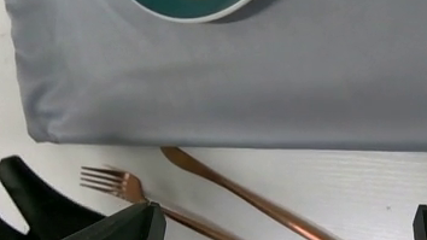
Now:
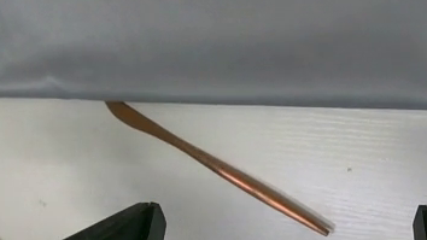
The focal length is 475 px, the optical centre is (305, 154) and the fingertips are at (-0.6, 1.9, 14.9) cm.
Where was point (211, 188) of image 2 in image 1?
[256, 225]
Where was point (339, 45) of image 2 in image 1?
[378, 95]
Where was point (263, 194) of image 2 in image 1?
[305, 231]
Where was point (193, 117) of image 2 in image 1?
[243, 160]
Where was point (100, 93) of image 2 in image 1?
[157, 139]
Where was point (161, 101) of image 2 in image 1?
[213, 146]
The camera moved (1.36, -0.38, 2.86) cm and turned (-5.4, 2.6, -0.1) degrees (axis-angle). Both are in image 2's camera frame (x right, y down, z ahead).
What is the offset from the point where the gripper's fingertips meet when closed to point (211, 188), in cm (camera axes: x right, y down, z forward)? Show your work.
In image 1: (256, 225)
Lens distortion: small
With the camera's turn undone = (256, 225) rotated by (5.4, -2.6, 0.1) degrees = (235, 180)
Shift in x = 235 - 211 = 24 px
Pixels from centre = 235 - 305 = -70 px
Depth = (focal length * move right - pixels from centre * move ahead) / shift = (475 * 1.36 - (-70) * 2.86) / 24 = (646 - (-200.2)) / 24 = 846.2 / 24 = 35.3 cm
Right of the camera = (x - centre x) * depth / focal length = (211 - 305) * 35.3 / 475 = -7.0 cm
Down from the camera = (y - centre y) * depth / focal length = (188 - 154) * 35.3 / 475 = 2.5 cm
Offset = (right, down, depth) - fingertips = (-7.0, 2.5, 35.3) - (-0.6, 1.9, 14.9) = (-6.4, 0.6, 20.4) cm
Between the fingers? no
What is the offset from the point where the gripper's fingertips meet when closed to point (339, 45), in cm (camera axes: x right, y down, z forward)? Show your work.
In image 1: (378, 95)
Lens distortion: small
With the camera's turn undone = (378, 95) rotated by (5.4, -2.6, 0.1) degrees = (357, 49)
Shift in x = 357 - 339 = 18 px
Pixels from centre = 357 - 305 = 52 px
Depth = (focal length * move right - pixels from centre * move ahead) / shift = (475 * 1.36 - 52 * 2.86) / 18 = (646 - 148.72) / 18 = 497.28 / 18 = 27.6 cm
Right of the camera = (x - centre x) * depth / focal length = (339 - 305) * 27.6 / 475 = 2.0 cm
Down from the camera = (y - centre y) * depth / focal length = (45 - 154) * 27.6 / 475 = -6.3 cm
Offset = (right, down, depth) - fingertips = (2.0, -6.3, 27.6) - (-0.6, 1.9, 14.9) = (2.6, -8.2, 12.7) cm
Between the fingers? no
